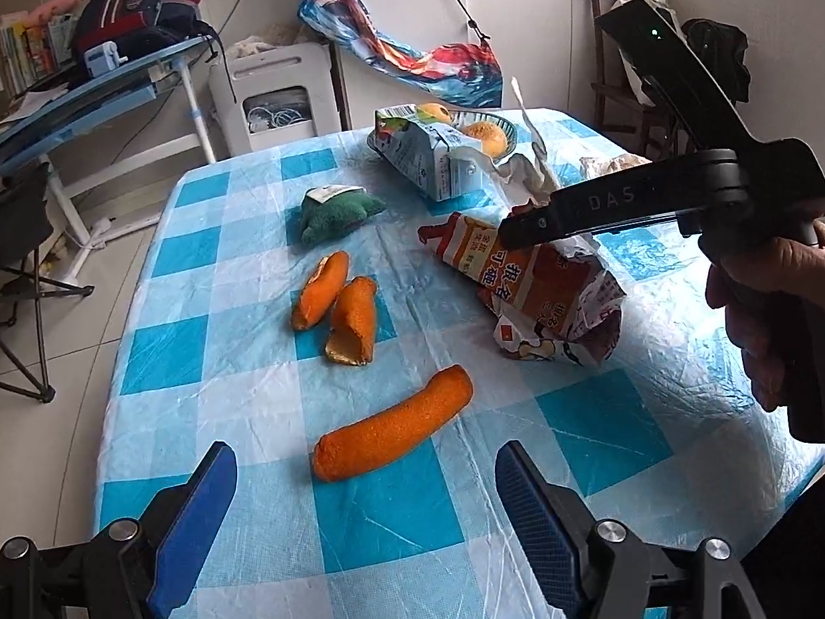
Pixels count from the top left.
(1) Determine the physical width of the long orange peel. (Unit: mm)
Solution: 20 millimeters or so.
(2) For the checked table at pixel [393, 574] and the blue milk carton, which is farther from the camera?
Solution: The more distant is the blue milk carton.
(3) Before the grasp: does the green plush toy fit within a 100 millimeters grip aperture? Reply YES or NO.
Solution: YES
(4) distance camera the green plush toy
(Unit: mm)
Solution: The green plush toy sits about 268 millimeters away.
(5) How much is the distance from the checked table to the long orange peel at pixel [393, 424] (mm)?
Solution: 60 millimeters
